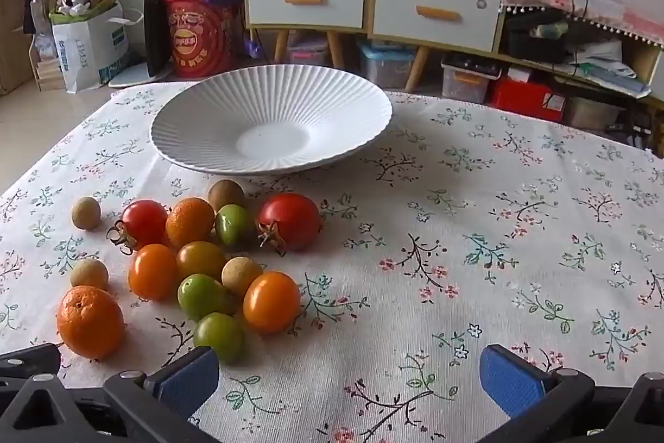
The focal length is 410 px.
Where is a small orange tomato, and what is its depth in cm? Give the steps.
Location: (272, 301)
Edges: (271, 272), (271, 332)
Size in the image = 332 - 272 = 60 px
True size ≈ 3.3 cm
Distance = focal length · true size / size in the image = 410 · 3.3 / 60 = 22.6 cm
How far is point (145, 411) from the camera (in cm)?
6.9
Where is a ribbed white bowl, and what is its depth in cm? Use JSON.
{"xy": [272, 119], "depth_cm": 37.2}
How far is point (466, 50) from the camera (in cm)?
104.0
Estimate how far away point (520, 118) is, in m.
0.419
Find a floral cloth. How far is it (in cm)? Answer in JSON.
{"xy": [477, 227], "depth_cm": 29.2}
